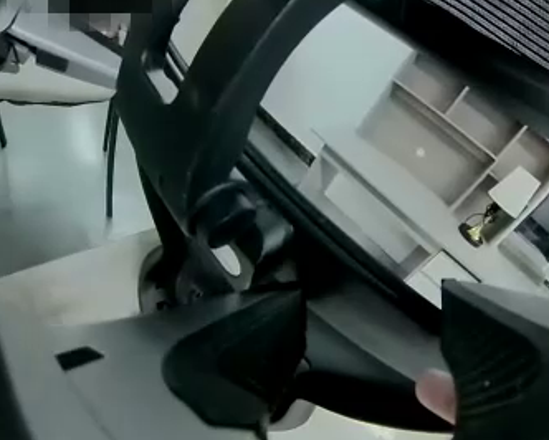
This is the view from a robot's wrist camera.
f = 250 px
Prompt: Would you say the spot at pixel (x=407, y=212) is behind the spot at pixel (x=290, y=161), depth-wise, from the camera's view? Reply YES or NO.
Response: NO

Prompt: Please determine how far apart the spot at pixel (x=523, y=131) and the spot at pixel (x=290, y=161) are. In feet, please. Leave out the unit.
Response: 4.3

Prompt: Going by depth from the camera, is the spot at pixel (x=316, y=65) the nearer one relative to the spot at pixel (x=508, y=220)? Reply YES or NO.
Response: NO

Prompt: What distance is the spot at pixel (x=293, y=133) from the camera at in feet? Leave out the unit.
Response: 5.1

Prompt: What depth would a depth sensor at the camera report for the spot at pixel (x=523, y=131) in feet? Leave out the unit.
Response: 2.1

